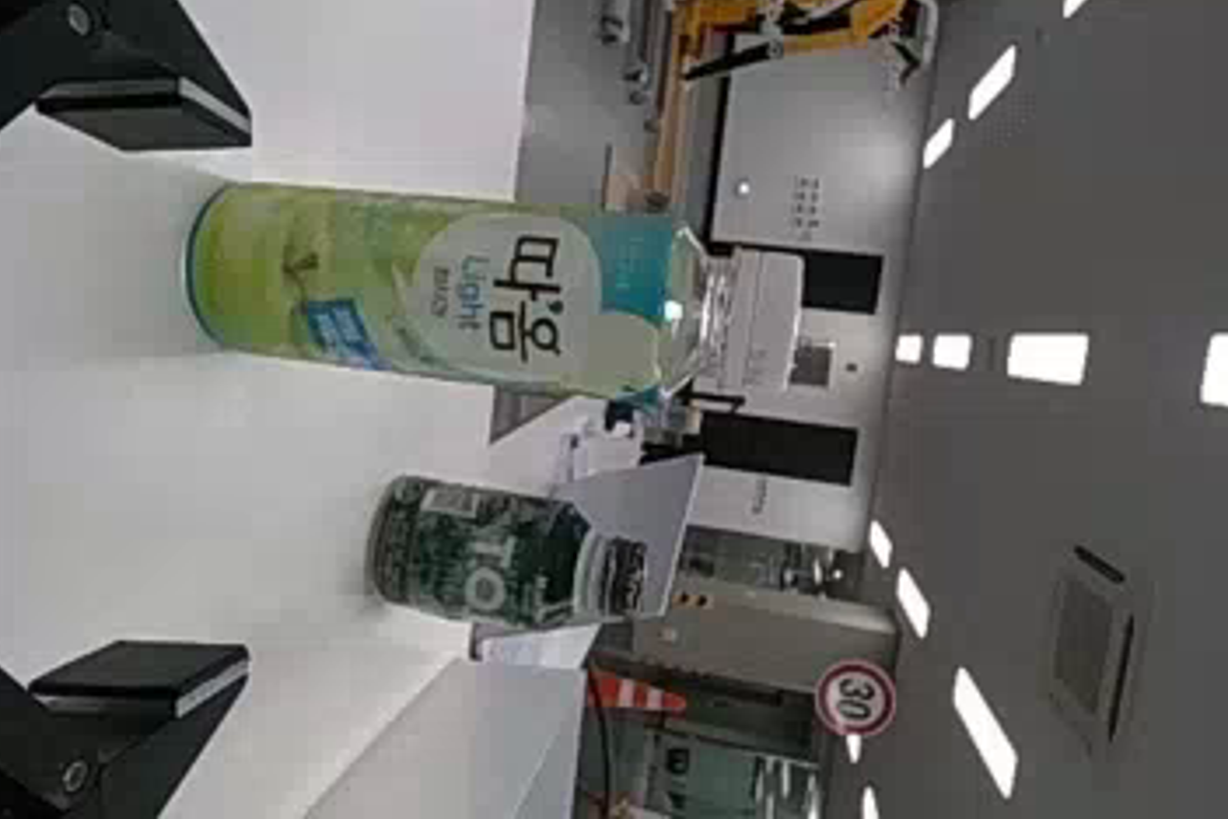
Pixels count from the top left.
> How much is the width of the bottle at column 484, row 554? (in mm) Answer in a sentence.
To grasp the bottle at column 484, row 554, the gripper must open about 60 mm.
